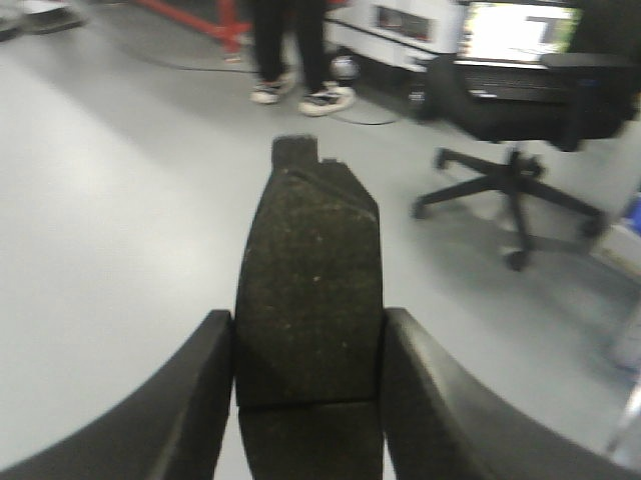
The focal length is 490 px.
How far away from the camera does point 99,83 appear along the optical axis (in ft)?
8.310

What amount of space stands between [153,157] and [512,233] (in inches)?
55.37

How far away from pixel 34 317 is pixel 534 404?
134.6cm

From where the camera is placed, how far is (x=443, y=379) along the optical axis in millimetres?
87

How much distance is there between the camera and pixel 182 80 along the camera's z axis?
2.588 m

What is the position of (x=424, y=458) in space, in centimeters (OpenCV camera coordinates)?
(2.0, 4.2, 8.6)

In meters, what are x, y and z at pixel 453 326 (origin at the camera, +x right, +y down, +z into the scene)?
(0.408, 0.306, 1.408)

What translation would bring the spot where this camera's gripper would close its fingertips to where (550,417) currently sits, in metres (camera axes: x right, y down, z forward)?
(0.585, 0.453, 1.091)

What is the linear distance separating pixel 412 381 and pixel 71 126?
240.4 centimetres

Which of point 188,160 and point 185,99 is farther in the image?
point 185,99

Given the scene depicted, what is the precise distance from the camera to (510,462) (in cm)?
6.4

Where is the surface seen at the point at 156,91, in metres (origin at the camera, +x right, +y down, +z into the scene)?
(-0.763, -0.640, 2.488)

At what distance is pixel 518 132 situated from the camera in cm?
133.7

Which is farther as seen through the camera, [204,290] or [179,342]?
[204,290]

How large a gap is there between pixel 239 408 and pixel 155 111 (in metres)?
2.391

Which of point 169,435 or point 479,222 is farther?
point 479,222

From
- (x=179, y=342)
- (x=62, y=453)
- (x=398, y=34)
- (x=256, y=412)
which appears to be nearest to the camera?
(x=62, y=453)

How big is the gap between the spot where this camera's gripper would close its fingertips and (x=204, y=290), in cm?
141.0

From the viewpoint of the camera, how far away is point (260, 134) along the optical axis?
219.4 centimetres

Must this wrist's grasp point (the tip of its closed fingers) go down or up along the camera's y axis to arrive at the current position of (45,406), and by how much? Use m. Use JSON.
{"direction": "down", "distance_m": 0.420}

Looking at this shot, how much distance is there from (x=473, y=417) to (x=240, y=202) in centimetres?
175.9

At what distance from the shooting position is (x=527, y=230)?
1550 mm

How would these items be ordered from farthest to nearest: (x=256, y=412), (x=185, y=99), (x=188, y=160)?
(x=185, y=99) > (x=188, y=160) > (x=256, y=412)

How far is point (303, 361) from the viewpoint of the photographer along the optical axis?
111mm

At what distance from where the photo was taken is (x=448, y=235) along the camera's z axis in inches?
66.99

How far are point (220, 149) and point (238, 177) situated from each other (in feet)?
0.737

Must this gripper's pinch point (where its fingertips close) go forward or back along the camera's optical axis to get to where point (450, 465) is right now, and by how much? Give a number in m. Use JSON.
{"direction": "back", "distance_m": 0.048}
